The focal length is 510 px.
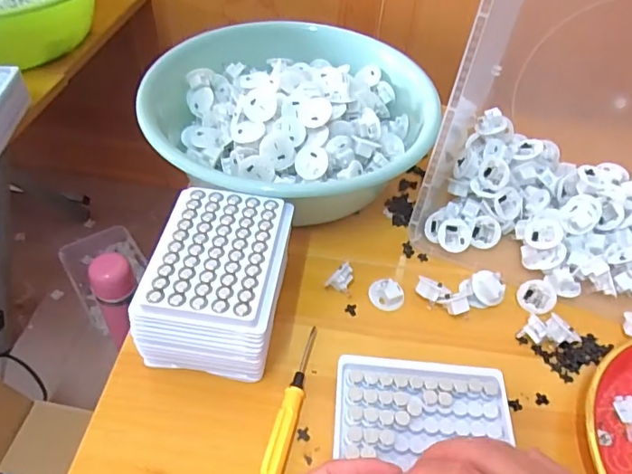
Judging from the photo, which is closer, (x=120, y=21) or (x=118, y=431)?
(x=118, y=431)

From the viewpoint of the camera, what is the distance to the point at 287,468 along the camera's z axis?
0.370 meters

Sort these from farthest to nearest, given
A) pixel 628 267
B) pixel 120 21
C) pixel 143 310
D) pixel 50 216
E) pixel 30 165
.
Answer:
pixel 50 216 > pixel 30 165 > pixel 120 21 > pixel 628 267 > pixel 143 310

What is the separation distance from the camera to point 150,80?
48.2 centimetres

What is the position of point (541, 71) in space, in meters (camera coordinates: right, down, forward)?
(0.221, -0.163, 0.502)

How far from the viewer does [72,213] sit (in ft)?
3.462

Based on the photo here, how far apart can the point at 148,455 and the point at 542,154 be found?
0.457 m

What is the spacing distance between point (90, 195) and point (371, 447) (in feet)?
2.872

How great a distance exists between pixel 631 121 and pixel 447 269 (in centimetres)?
23.1

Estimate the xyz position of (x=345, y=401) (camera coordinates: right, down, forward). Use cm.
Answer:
(2.3, 12.4, 38.7)

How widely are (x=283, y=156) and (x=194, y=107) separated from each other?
13.5 centimetres

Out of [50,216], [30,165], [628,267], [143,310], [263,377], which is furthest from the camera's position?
[50,216]

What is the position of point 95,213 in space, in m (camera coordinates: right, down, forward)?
(-0.464, -0.050, 1.074)

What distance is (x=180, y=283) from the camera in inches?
14.28

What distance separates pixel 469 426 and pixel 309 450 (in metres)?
0.120

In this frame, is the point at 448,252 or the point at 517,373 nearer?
the point at 517,373

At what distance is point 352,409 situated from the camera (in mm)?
381

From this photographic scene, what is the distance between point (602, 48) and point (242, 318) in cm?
40.9

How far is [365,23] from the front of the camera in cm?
79.2

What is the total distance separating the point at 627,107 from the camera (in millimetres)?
493

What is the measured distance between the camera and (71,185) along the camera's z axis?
100.2 cm

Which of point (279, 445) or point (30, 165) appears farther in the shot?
point (30, 165)

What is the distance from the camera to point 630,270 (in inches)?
18.38
